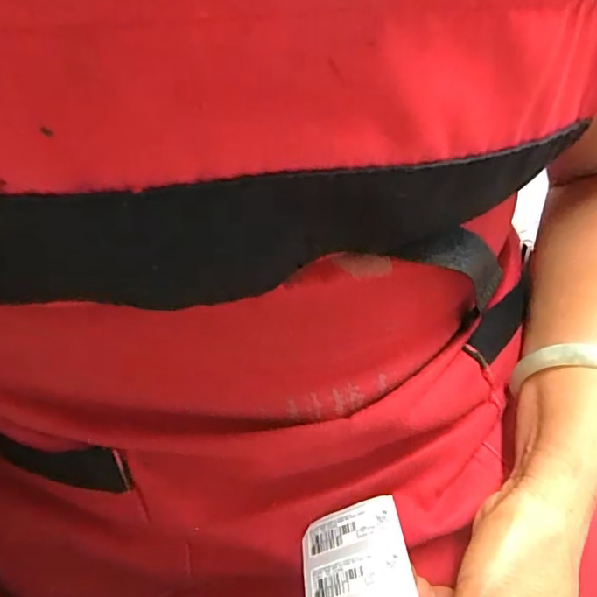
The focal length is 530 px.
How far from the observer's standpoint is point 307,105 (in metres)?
0.168

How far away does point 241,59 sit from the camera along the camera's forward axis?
0.160m

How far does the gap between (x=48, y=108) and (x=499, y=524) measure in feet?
0.708

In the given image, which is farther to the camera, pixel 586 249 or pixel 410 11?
pixel 586 249

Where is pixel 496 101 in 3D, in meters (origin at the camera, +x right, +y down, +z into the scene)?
(0.066, -0.061, 0.187)

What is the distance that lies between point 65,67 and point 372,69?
0.266 feet

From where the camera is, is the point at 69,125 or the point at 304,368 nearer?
the point at 69,125

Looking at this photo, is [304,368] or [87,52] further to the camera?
[304,368]

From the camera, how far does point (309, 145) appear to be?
172mm

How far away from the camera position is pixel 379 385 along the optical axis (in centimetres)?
25.5

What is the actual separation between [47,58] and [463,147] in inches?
4.88

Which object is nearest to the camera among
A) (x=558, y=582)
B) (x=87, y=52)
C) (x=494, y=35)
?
(x=87, y=52)

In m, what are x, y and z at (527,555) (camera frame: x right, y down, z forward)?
(0.096, 0.108, 0.198)

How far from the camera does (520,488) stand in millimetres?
226

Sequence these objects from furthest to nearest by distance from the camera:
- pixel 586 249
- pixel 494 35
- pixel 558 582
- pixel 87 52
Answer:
pixel 586 249, pixel 558 582, pixel 494 35, pixel 87 52

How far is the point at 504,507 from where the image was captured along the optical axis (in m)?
0.217

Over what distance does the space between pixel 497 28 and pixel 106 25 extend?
0.357ft

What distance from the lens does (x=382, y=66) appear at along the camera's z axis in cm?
16.9

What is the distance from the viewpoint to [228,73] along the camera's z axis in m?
0.160

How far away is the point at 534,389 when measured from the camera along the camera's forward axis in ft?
0.894

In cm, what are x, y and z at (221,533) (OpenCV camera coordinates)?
(-3.9, 12.2, 25.7)

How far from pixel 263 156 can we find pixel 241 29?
30 mm

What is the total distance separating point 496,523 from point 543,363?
9.4 centimetres
